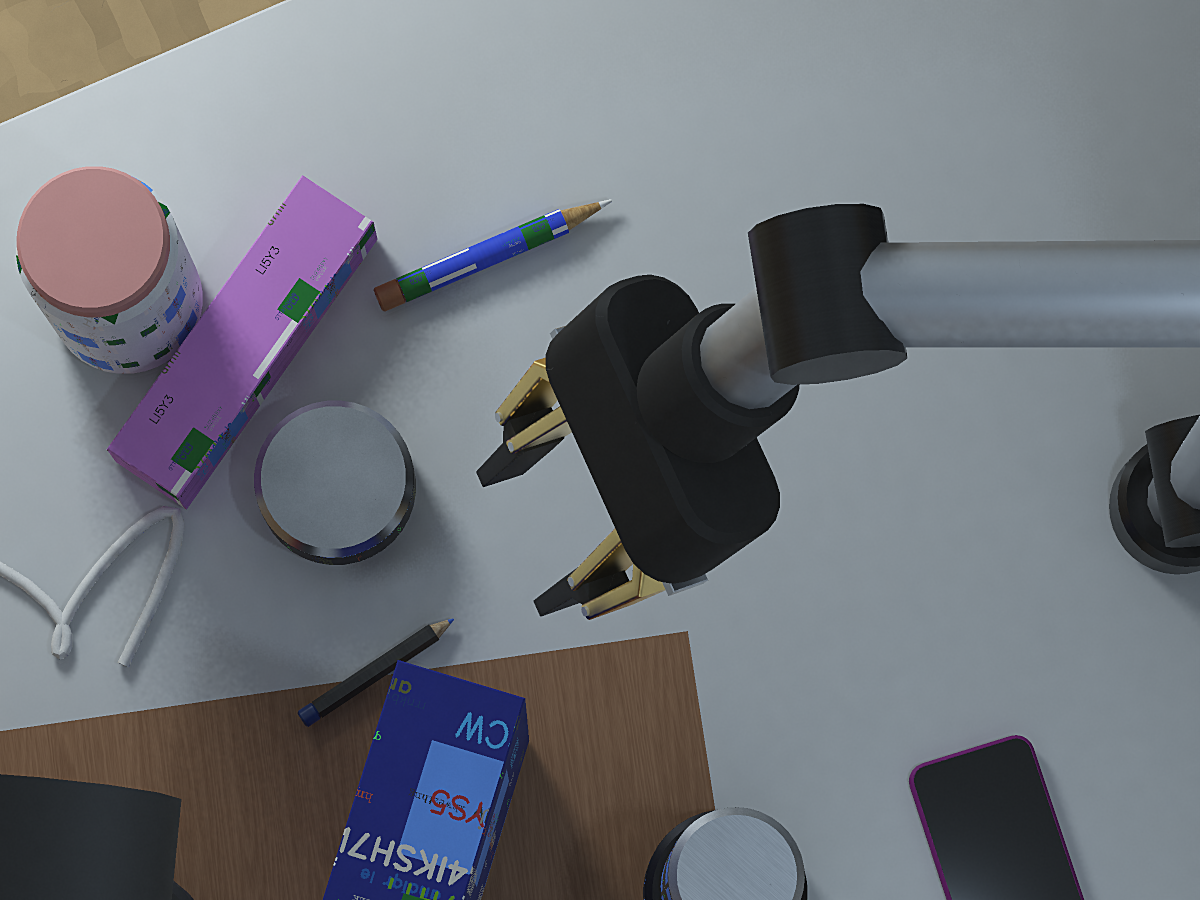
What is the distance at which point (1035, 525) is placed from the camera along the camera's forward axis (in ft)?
5.694

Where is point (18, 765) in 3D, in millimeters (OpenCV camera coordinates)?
(-309, 168, 1704)

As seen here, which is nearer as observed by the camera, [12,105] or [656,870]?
[656,870]

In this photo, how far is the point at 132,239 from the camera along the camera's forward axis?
5.299ft

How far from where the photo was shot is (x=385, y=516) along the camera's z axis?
169.6 cm

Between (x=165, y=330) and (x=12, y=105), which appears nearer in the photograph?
(x=165, y=330)

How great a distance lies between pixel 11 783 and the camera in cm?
100.7

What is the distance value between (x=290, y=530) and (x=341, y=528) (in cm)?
2.7

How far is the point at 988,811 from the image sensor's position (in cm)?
169.8

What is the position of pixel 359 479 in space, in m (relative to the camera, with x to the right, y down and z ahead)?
(-0.128, 0.016, 1.700)

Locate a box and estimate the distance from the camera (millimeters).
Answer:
(243, 342), 1709 millimeters

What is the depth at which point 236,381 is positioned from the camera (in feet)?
5.594

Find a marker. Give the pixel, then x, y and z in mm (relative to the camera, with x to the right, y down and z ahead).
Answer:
(482,255), at (-64, -106, 1745)

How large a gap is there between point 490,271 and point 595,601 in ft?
1.155

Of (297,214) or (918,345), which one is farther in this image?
(297,214)

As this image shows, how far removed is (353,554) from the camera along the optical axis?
5.565 feet

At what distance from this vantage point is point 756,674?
1.718 metres

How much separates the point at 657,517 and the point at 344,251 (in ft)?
1.338

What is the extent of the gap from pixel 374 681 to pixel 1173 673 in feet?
1.406
